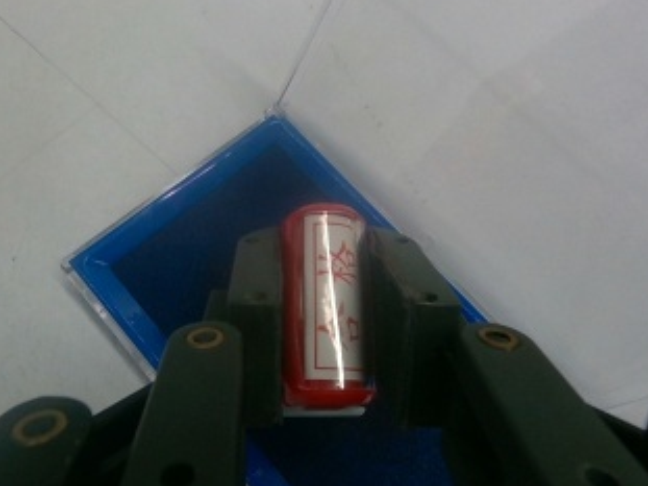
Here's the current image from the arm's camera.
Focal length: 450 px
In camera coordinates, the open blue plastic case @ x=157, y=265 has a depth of 13 cm.
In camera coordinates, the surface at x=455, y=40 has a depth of 20 cm.
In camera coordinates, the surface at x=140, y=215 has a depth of 13 cm.
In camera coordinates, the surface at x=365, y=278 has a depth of 10 cm.
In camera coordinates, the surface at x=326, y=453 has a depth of 12 cm.
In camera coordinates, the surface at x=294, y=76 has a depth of 18 cm.
